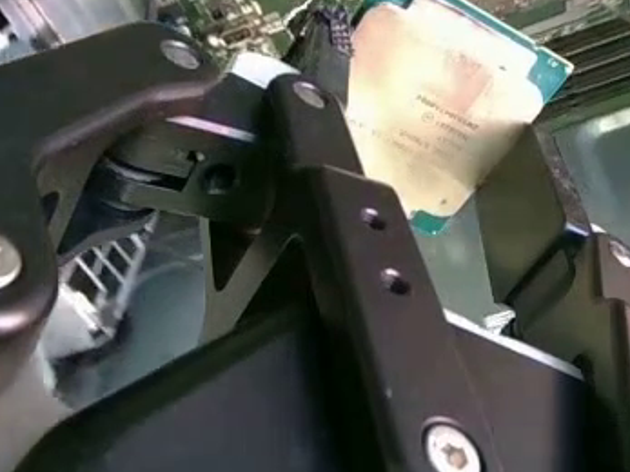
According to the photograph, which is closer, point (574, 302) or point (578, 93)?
point (574, 302)

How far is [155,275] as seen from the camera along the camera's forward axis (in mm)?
400

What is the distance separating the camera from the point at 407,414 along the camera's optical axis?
2.63 inches

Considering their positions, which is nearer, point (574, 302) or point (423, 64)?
point (574, 302)

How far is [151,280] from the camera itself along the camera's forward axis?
39.7cm

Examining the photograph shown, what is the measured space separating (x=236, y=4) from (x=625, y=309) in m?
0.246

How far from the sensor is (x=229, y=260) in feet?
0.374

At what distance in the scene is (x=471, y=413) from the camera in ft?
0.232

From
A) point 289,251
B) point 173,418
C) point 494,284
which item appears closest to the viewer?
point 173,418

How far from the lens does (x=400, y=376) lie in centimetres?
7.0

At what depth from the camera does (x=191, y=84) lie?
10.4cm

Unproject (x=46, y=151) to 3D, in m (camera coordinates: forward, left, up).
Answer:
(0.082, 0.030, 0.010)

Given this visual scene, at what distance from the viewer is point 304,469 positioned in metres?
0.067

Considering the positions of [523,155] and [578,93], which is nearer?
[523,155]

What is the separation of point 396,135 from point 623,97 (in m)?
0.211

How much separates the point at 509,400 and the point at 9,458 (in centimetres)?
5.3

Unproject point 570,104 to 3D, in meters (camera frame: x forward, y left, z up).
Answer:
(0.323, -0.119, 0.061)

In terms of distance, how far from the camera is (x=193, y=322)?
1.161ft

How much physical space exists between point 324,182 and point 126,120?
2.7 cm

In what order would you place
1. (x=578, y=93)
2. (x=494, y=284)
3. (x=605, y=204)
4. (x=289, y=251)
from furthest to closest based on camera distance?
(x=578, y=93) → (x=605, y=204) → (x=494, y=284) → (x=289, y=251)

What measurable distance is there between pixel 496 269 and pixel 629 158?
0.645 ft

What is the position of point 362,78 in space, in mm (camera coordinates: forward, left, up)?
(147, -10, 33)
